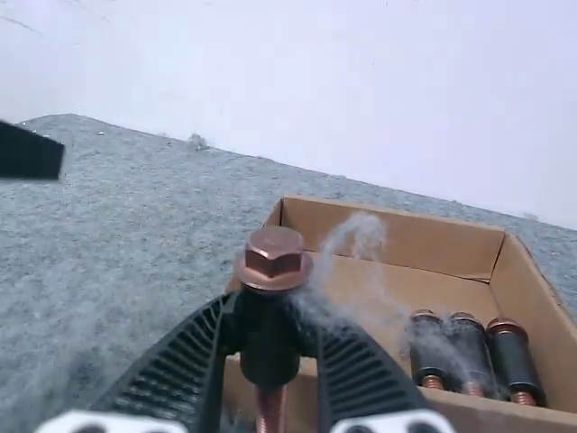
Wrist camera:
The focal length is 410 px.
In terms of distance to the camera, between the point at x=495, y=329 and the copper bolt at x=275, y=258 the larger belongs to the point at x=495, y=329.
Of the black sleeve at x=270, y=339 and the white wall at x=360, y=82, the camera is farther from the white wall.
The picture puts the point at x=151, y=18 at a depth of 0.486 m.
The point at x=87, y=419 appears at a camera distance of 0.070 m.
